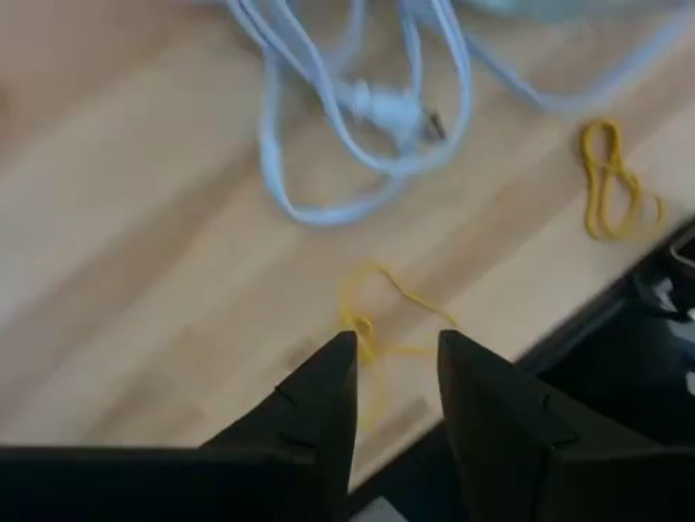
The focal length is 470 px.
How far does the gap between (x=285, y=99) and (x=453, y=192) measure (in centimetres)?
9.3

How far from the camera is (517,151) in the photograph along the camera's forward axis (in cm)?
23.6

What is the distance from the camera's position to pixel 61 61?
170 mm

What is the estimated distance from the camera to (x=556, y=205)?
254 millimetres

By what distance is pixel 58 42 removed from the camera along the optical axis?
0.17 m

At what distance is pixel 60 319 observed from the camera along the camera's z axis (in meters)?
0.20

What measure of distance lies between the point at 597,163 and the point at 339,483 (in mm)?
238

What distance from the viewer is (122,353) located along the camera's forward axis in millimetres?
209

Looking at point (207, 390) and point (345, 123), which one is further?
point (207, 390)

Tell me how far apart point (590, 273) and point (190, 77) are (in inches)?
9.44

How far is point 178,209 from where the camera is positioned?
198 mm

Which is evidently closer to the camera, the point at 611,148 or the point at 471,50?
the point at 471,50

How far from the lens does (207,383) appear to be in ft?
0.74

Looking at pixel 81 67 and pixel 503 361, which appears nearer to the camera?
pixel 503 361

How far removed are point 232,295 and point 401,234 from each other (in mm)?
87

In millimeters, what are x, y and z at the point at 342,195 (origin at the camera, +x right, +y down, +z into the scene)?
(-2, -30, 218)

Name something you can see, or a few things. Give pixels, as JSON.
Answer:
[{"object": "tan rubber band", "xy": [375, 313]}]

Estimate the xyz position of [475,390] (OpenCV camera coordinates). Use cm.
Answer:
(2.3, 2.3, 8.2)
